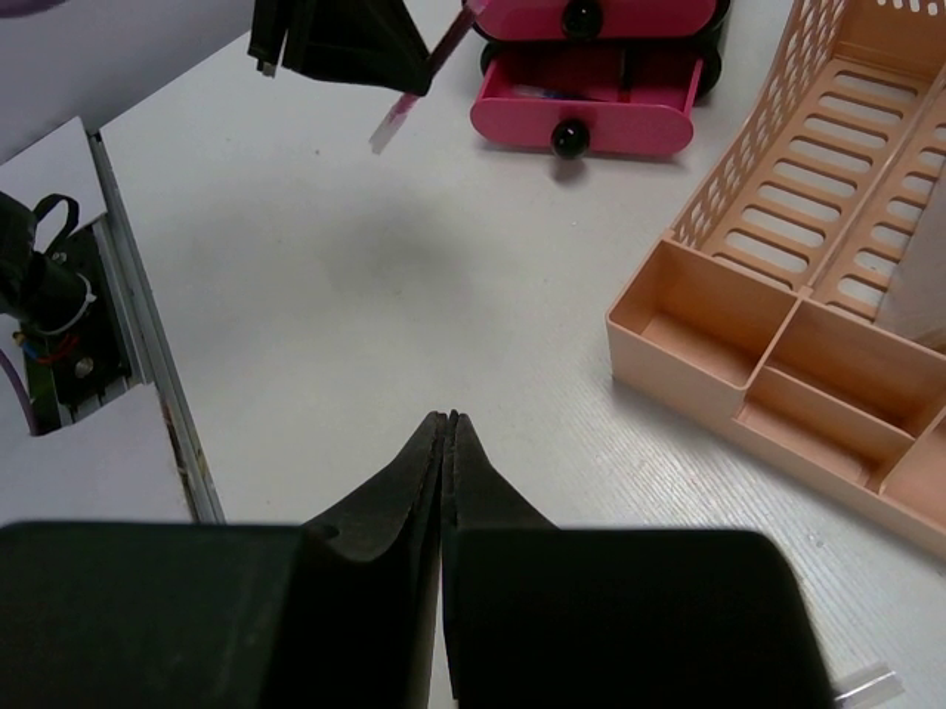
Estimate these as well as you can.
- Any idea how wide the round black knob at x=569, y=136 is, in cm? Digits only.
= 2.8
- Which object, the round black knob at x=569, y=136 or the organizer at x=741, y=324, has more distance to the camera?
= round black knob
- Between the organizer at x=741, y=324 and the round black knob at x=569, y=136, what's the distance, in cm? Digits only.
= 19.6
